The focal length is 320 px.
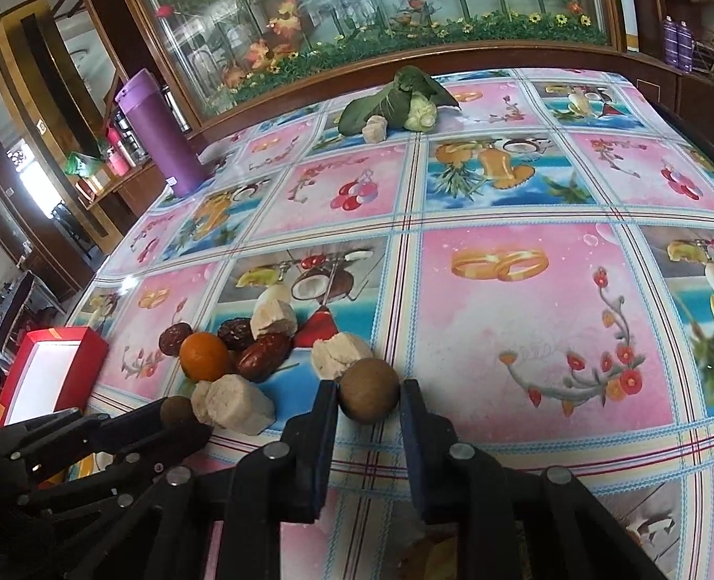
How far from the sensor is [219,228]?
11.98 inches

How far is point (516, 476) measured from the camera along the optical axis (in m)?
0.07

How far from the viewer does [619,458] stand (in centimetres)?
8.0

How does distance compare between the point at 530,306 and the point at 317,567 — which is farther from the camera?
the point at 530,306

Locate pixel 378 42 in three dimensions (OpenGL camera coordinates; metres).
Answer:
(0.071, 0.926, -0.946)

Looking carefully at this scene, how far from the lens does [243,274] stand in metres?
0.23

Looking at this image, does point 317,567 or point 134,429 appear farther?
point 134,429

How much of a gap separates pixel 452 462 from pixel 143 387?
0.711ft

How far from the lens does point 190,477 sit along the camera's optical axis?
0.06 metres

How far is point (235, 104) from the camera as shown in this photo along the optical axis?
1.17 metres

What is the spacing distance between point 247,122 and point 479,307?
1375mm

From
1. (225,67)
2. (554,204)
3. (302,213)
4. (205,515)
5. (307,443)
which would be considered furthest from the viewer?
(225,67)

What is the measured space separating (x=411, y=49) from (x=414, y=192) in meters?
1.08

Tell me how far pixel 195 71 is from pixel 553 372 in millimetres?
1624

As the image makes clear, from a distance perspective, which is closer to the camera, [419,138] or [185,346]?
[185,346]

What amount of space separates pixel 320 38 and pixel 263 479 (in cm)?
137.3

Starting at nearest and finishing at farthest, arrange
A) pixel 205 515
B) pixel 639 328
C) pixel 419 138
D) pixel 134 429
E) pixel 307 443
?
pixel 205 515
pixel 307 443
pixel 639 328
pixel 134 429
pixel 419 138

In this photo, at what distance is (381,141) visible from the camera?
0.32m

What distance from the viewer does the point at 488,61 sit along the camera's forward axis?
33.67 inches

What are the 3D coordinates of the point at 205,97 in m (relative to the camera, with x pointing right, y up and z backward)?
(-0.695, 0.891, -1.173)

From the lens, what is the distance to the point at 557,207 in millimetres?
177

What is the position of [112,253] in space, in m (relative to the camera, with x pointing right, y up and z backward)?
(-0.373, 0.062, -0.389)

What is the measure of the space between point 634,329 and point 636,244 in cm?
6.4
